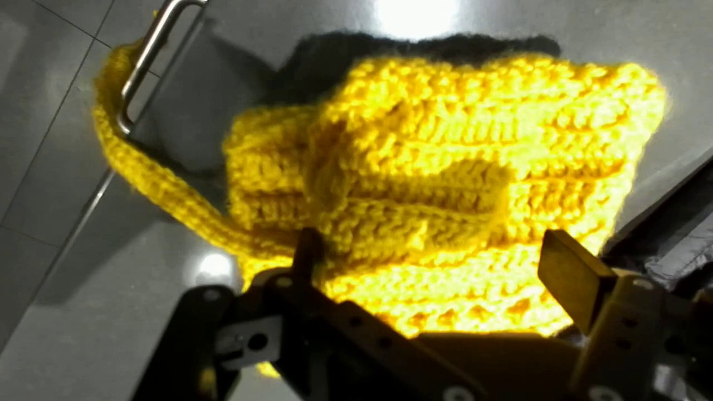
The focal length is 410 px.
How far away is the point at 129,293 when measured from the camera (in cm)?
20.4

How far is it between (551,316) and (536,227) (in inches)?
1.89

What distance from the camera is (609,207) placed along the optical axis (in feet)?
0.56

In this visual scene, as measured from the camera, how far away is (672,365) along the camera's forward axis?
11.6 centimetres

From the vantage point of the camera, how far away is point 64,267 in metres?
0.19

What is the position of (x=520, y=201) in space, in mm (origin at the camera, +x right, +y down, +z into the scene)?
(68, 0, 171)

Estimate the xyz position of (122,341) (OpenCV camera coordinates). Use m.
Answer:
(-0.125, 0.075, 0.218)

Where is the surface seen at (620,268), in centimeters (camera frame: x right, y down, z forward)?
(15.6, 4.0, 24.2)

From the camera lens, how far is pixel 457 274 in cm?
17.1

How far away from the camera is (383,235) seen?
0.15 metres

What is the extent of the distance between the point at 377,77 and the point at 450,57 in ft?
0.16

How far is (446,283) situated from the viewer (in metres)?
0.17

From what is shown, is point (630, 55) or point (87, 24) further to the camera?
point (87, 24)

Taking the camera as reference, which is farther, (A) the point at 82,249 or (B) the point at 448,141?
(A) the point at 82,249

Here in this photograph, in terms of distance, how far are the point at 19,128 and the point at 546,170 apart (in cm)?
124.6

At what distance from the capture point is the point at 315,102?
0.570 feet

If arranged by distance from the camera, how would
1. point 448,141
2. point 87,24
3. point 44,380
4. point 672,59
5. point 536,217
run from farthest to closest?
point 87,24, point 44,380, point 672,59, point 536,217, point 448,141

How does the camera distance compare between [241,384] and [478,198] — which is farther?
[241,384]

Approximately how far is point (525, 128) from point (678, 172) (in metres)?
0.14

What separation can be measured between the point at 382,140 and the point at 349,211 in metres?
0.03

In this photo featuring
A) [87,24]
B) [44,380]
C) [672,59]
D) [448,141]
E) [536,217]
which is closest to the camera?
[448,141]

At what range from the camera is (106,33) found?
936 mm
